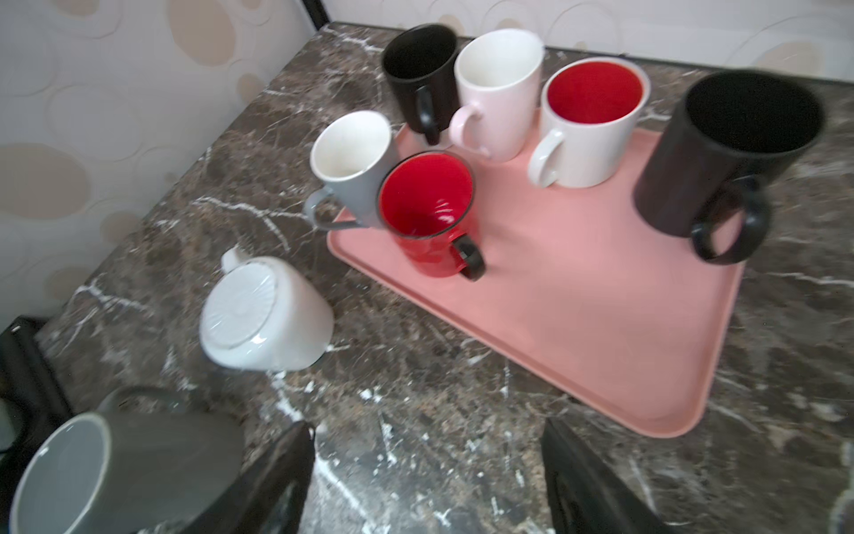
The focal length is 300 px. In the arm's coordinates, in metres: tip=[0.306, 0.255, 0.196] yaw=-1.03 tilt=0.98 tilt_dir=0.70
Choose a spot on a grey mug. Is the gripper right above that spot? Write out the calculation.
Grey mug: at (92, 466)
Going straight down, the gripper lands at: (476, 439)
Offset right in the image ~ -0.246 m
Offset up in the image ~ -0.018 m
Image right, in the arm's axes = (cos(yaw), sin(yaw)) = (cos(-1.03), sin(-1.03)) = (0.515, -0.857)
Image up, in the arm's axes = (-sin(yaw), cos(yaw)) = (0.857, 0.515)
Move = offset right * image right + offset up * image up = -0.246 * (0.515, -0.857) + (-0.018) * (0.857, 0.515) = (-0.142, 0.202) m
Goal = tip + move = (0.306, 0.255) + (-0.142, 0.202) = (0.164, 0.457) m
Distance to move = sqrt((-0.142)**2 + 0.202**2) = 0.247 m
Lined up (within 0.02 m)? 0.247 >= 0.02, so no
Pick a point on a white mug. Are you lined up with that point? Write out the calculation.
White mug: at (263, 314)
Going straight down, the gripper lands at: (476, 439)
Offset right in the image ~ -0.160 m
Offset up in the image ~ 0.082 m
Image right, in the arm's axes = (cos(yaw), sin(yaw)) = (cos(-1.03), sin(-1.03)) = (0.515, -0.857)
Image up, in the arm's axes = (-sin(yaw), cos(yaw)) = (0.857, 0.515)
Move = offset right * image right + offset up * image up = -0.160 * (0.515, -0.857) + 0.082 * (0.857, 0.515) = (-0.012, 0.179) m
Goal = tip + move = (0.306, 0.255) + (-0.012, 0.179) = (0.294, 0.434) m
Distance to move = sqrt((-0.012)**2 + 0.179**2) = 0.179 m
Lined up (within 0.02 m)? 0.179 >= 0.02, so no
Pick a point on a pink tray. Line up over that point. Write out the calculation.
Pink tray: at (578, 301)
Going straight down, the gripper lands at: (476, 439)
Offset right in the image ~ 0.100 m
Offset up in the image ~ 0.106 m
Image right, in the arm's axes = (cos(yaw), sin(yaw)) = (cos(-1.03), sin(-1.03)) = (0.515, -0.857)
Image up, in the arm's axes = (-sin(yaw), cos(yaw)) = (0.857, 0.515)
Move = offset right * image right + offset up * image up = 0.100 * (0.515, -0.857) + 0.106 * (0.857, 0.515) = (0.142, -0.031) m
Goal = tip + move = (0.306, 0.255) + (0.142, -0.031) = (0.448, 0.224) m
Distance to move = sqrt(0.142**2 + (-0.031)**2) = 0.145 m
Lined up before the move (within 0.02 m)? 0.145 >= 0.02, so no
